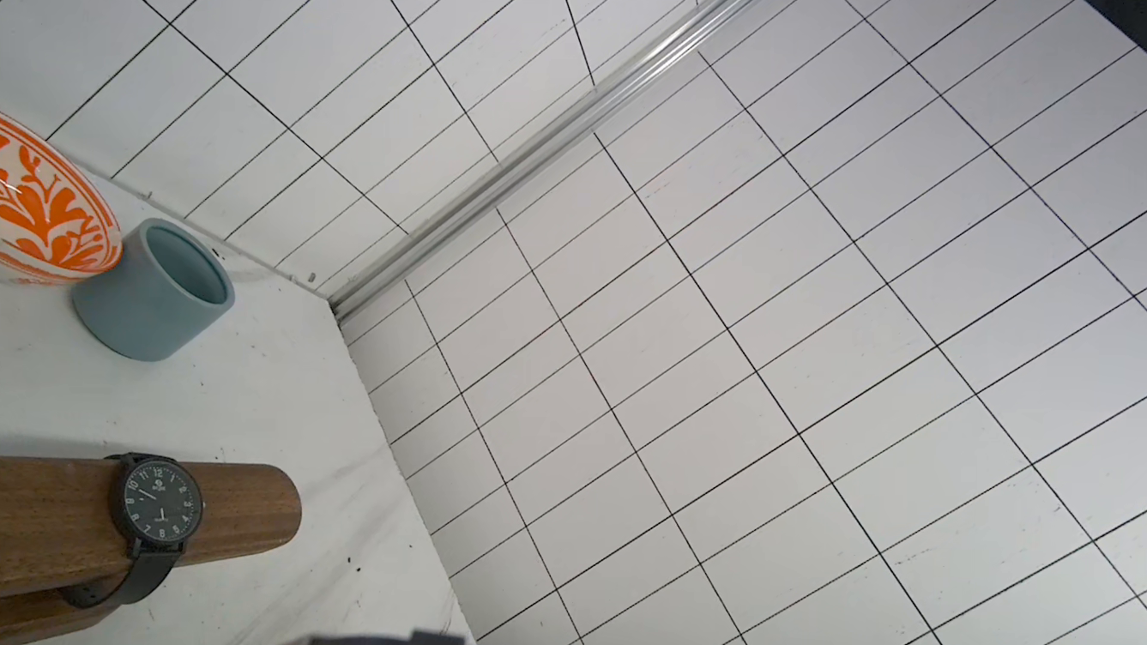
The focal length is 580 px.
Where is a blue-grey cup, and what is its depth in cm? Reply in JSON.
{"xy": [165, 292], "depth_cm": 40.0}
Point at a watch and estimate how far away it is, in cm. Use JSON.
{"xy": [153, 489], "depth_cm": 27.5}
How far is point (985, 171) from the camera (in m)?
0.654
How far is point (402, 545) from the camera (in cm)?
64.1
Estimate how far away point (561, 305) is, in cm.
77.9
